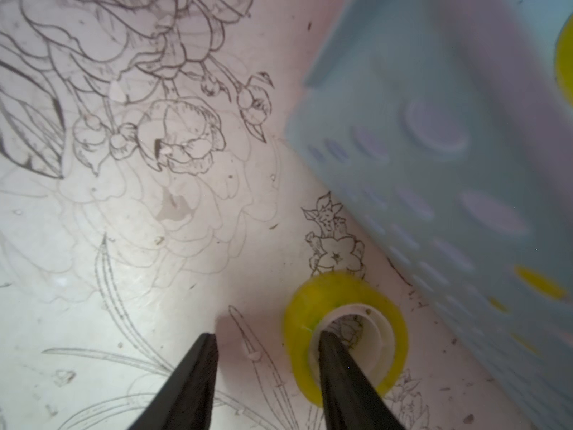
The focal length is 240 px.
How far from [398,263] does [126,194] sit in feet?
0.378

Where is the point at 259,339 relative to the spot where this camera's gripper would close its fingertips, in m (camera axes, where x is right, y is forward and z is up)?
(-0.005, 0.011, -0.002)

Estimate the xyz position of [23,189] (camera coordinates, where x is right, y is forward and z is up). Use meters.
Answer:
(-0.096, 0.079, 0.008)

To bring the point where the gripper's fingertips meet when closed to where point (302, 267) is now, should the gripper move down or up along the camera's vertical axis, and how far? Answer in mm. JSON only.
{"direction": "up", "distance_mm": 28}

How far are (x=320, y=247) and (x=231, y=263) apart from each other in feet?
0.130

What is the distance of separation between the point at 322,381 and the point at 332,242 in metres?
0.052

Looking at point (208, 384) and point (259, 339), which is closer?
point (208, 384)

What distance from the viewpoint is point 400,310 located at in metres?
0.121

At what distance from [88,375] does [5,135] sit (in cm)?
8.9

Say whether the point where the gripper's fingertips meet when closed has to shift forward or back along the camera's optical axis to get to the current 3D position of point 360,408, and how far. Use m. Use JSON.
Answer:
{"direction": "back", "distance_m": 0.033}

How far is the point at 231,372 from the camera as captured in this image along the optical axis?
104mm

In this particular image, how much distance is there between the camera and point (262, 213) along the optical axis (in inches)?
3.98

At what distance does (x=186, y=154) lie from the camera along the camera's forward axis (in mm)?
92

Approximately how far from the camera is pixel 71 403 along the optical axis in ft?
0.295

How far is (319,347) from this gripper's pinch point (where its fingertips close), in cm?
2.2

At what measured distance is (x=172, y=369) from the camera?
0.098 meters

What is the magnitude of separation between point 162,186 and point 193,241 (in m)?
0.024

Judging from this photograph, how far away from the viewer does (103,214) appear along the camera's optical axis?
86 millimetres

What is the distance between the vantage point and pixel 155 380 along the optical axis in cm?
9.7

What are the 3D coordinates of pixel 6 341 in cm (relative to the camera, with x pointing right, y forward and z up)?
(-10.5, 8.3, -4.5)

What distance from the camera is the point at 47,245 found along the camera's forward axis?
83 mm

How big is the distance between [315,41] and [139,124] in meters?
0.077

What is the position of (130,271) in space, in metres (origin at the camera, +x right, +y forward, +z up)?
(-0.062, 0.091, -0.021)
